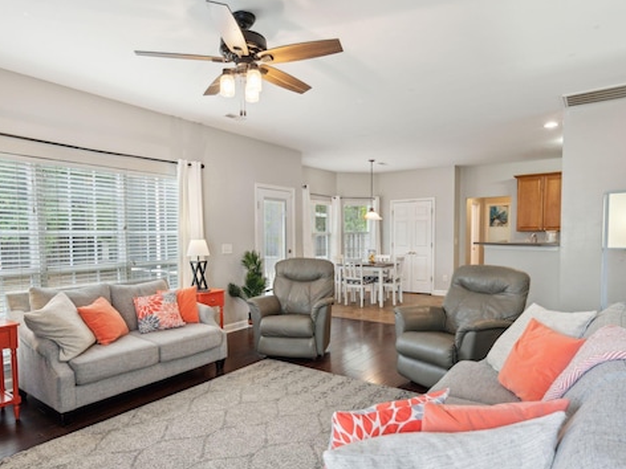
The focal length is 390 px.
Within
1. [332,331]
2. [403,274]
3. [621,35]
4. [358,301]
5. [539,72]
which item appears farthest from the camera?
[403,274]

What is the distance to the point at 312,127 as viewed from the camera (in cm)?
514

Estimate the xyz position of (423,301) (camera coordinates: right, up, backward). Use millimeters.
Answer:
(2175, -1314, -7744)

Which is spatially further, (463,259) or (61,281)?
(463,259)

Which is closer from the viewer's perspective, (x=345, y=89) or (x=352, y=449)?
(x=352, y=449)

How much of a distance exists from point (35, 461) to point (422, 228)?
7698mm

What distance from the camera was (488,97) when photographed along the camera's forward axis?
3.98m

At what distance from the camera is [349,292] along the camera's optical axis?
25.7 feet

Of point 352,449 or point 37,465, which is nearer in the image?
point 352,449

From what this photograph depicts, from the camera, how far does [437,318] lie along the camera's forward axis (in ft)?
11.7

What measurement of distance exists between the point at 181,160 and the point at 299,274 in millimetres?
1979

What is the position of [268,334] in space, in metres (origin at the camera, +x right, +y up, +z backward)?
(-0.47, -1.04, -4.10)

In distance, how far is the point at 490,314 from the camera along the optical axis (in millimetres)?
3397

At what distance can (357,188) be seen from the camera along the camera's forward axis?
9.25 m

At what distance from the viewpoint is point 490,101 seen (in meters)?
4.11

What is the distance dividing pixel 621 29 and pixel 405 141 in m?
3.33

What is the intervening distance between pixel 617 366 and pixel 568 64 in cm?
283

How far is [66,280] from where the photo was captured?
382cm

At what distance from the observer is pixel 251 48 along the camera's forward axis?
7.79 ft

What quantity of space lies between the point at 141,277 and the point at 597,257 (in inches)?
193

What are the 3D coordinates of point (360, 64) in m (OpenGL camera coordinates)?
(0.38, 1.39, -3.18)

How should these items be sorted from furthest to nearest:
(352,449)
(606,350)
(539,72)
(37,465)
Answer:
(539,72)
(37,465)
(606,350)
(352,449)

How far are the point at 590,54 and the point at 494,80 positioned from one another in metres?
0.72
